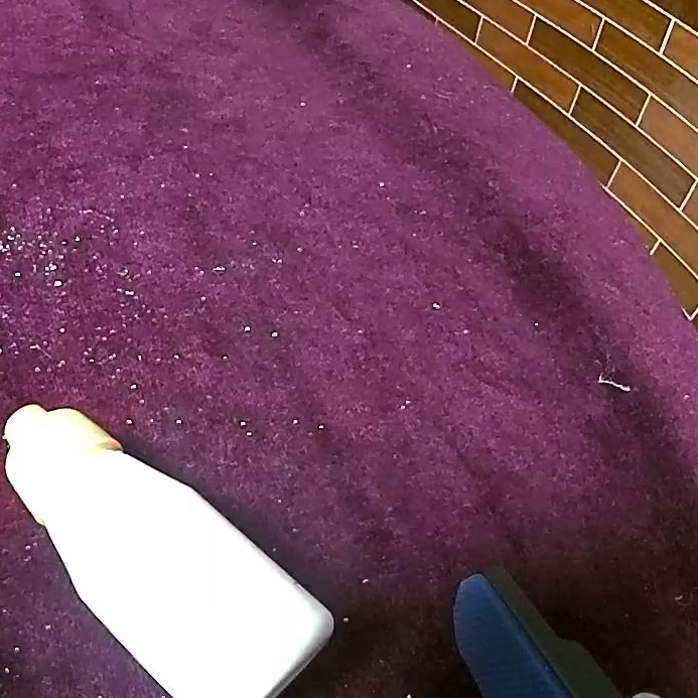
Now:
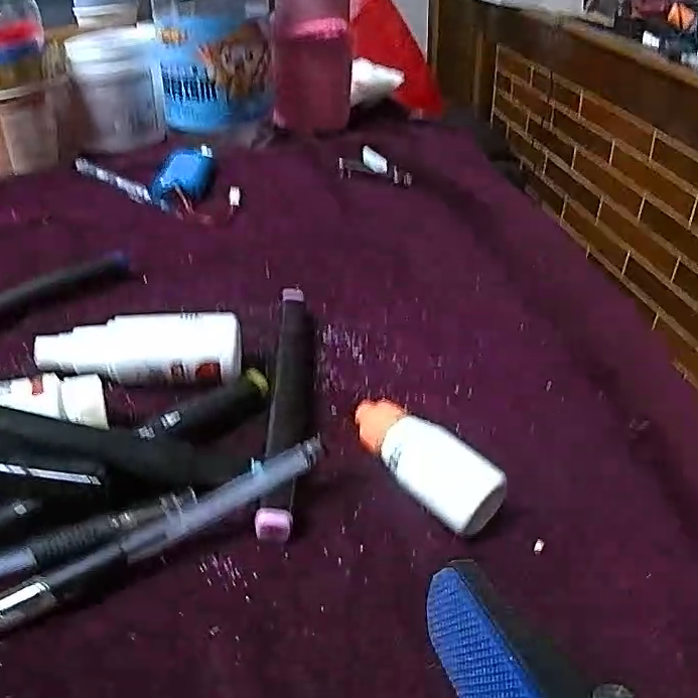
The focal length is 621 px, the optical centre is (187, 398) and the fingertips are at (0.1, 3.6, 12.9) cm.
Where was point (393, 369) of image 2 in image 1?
[118, 297]
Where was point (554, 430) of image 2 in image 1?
[446, 408]
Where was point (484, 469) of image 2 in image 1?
[266, 571]
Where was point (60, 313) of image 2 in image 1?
out of view
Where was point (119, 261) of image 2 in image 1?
out of view
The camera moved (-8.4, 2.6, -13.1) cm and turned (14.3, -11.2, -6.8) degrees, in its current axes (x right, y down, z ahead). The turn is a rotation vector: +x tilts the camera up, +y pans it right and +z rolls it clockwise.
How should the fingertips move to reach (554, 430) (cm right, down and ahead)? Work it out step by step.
Match in image 1: (446, 408)
Lens distortion: large, but it mostly cancels out here
Without the rotation = (446, 408) rotated by (-14.3, 11.2, 6.8) degrees = (606, 622)
Parallax in y = 622 - 430 = 192 px
Pixels from centre = 622 - 398 = 224 px
Depth = (focal length * move down - pixels from centre * move ahead) / parallax = (621 * 2.6 - 224 * (-13.1)) / 192 = (1614.6 - (-2934.4)) / 192 = 4549 / 192 = 23.7 cm
Right of the camera: about 16.1 cm
Down from the camera: about 1.4 cm
From the fingertips = (right, down, depth) - fingertips = (16.1, 1.4, 23.7) - (0.1, 3.6, 12.9) = (16.0, -2.2, 10.8) cm
Between the fingers? no
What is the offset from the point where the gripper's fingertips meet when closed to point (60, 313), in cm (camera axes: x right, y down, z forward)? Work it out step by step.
Match in image 1: out of view, so can't triangulate
Depth by eye: about 33.7 cm
Right of the camera = (x - centre x) * depth / focal length = (60 - 187) * 33.7 / 621 = -6.9 cm
Down from the camera = (y - centre y) * depth / focal length = (313 - 398) * 33.7 / 621 = -4.6 cm
From the fingertips = (right, down, depth) - fingertips = (-6.9, -4.6, 33.7) - (0.1, 3.6, 12.9) = (-7.0, -8.2, 20.8) cm
Between the fingers? no
